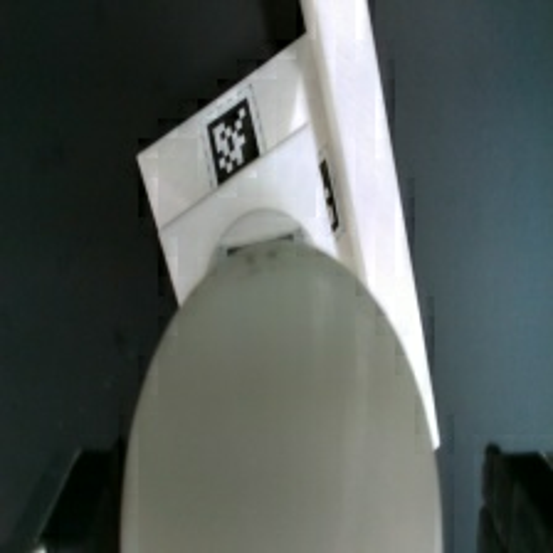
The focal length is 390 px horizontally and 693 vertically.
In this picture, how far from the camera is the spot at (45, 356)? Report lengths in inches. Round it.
8 in
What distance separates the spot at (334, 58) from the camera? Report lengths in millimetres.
157 mm
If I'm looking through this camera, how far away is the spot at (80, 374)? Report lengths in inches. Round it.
8 in
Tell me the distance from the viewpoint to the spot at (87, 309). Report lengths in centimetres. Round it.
19 cm
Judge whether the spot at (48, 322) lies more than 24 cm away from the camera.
no
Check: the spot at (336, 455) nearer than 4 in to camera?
yes
